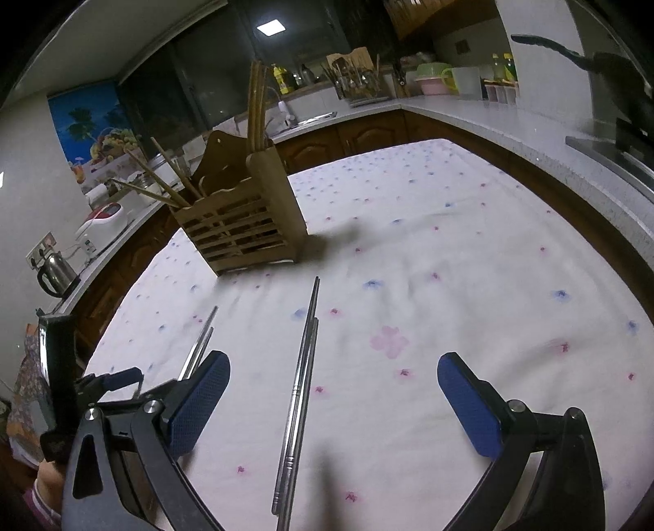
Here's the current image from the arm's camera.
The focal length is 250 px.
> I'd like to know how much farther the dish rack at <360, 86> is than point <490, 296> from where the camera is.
1019 mm
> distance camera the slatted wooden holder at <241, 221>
271 mm
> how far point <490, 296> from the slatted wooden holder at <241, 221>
263 mm
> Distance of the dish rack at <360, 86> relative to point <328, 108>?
315 mm
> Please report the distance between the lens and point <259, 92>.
194 mm
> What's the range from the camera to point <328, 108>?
1440 mm
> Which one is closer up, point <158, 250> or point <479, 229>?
point <479, 229>
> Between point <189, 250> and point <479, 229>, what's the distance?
517 mm
